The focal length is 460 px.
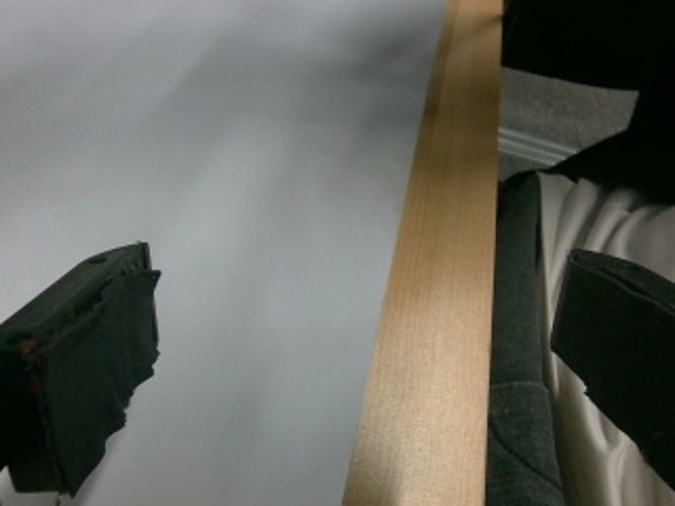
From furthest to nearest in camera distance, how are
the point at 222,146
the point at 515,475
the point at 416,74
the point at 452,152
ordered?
the point at 416,74
the point at 452,152
the point at 222,146
the point at 515,475

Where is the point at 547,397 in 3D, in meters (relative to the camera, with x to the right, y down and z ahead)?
(0.075, 0.052, 0.167)

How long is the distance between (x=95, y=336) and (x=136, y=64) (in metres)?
0.19

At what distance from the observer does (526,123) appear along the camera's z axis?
121.7cm

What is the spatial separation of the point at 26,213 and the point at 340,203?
0.11 metres

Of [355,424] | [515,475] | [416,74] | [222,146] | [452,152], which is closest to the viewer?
[355,424]

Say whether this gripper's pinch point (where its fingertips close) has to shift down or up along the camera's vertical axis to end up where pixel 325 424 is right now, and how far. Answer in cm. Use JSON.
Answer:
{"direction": "down", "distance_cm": 4.2}

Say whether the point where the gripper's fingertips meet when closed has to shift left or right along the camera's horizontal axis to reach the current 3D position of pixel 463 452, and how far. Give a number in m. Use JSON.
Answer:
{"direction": "right", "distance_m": 0.034}

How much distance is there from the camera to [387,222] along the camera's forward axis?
178mm

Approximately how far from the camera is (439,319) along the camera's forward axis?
16.6cm

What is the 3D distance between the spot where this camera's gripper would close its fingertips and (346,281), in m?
0.05

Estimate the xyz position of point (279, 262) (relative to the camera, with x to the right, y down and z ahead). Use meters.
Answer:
(-0.020, 0.003, 0.159)

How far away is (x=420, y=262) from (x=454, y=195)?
0.139 feet

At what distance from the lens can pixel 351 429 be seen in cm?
13.0

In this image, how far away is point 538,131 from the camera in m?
1.20

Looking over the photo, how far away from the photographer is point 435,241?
0.19 m

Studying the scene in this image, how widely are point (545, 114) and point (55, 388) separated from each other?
54.38 inches

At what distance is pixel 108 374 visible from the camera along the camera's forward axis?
0.07 metres

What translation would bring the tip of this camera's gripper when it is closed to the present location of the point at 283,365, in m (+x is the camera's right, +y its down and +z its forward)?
(-0.020, 0.027, 0.024)

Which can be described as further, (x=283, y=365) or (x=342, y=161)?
(x=342, y=161)

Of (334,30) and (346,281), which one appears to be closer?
(346,281)

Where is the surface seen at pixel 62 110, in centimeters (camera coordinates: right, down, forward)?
(-11.7, -6.1, 18.6)

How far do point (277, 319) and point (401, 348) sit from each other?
0.04 metres

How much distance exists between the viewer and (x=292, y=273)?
0.16 meters

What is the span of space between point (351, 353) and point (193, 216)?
0.08 metres

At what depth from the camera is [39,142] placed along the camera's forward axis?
17.4cm

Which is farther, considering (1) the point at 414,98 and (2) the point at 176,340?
(1) the point at 414,98
